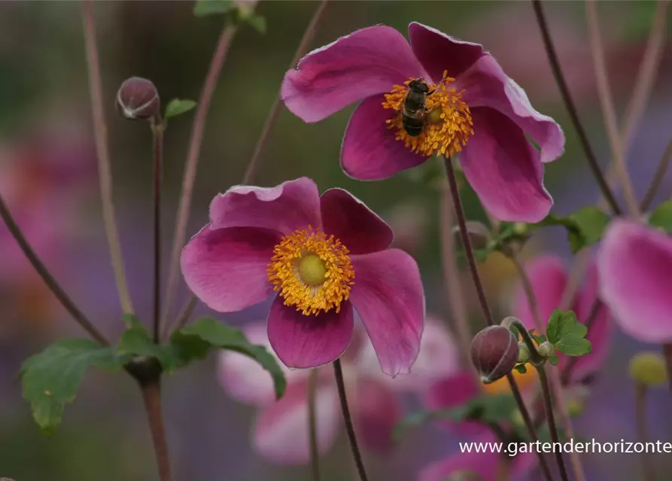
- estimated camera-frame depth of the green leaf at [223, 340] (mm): 340
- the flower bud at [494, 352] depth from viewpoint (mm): 271
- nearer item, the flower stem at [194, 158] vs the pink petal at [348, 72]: pink petal
